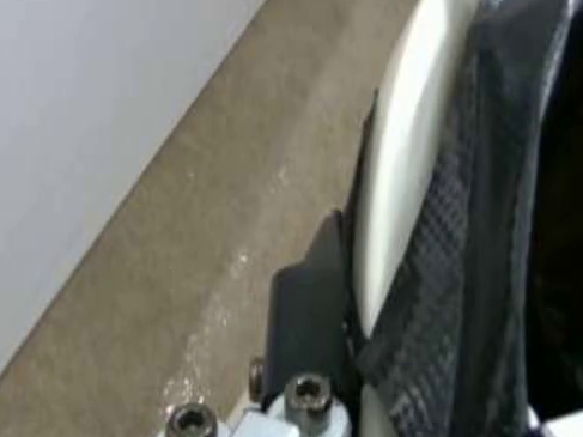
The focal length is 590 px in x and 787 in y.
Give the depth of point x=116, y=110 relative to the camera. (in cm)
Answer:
That's 61.6 cm.
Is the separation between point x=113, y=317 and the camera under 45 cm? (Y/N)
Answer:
N
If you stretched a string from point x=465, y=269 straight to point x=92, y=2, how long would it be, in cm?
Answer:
About 48.0 cm apart.
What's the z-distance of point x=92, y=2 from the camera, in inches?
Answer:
I'd say 20.2 in.
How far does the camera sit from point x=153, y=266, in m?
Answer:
About 0.694 m.
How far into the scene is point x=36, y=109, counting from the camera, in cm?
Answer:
That's 48.2 cm.
